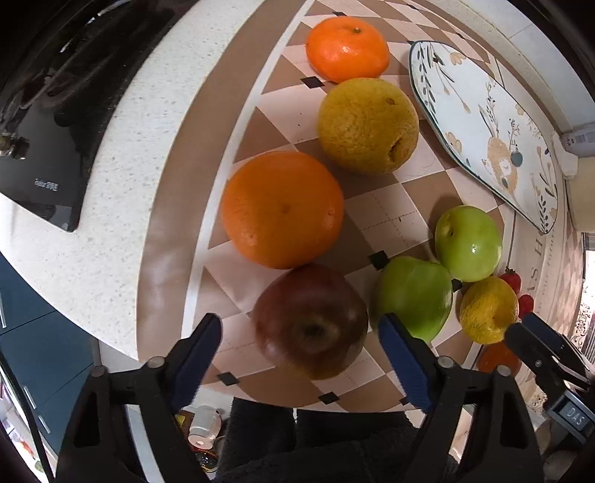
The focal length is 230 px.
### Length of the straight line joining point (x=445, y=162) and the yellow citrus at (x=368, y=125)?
about 0.111 m

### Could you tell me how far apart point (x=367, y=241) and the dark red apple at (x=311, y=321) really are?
about 0.077 m

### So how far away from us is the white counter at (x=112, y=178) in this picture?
about 0.129 m

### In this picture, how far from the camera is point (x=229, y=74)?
about 0.130 m

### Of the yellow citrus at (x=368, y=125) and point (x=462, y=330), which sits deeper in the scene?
point (x=462, y=330)

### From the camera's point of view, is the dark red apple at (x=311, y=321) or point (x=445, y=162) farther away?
point (x=445, y=162)

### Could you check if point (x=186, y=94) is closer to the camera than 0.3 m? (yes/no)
yes

